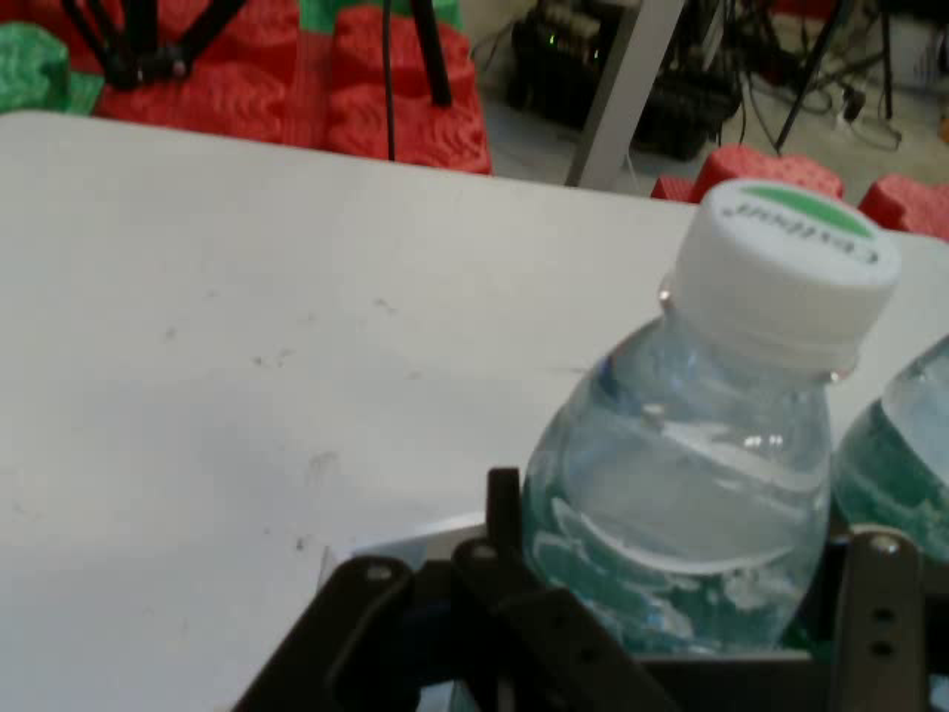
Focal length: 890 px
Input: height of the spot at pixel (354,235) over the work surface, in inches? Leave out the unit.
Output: 0.0
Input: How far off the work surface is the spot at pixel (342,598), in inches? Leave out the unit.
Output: 5.7
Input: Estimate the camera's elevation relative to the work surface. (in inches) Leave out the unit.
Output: 10.2
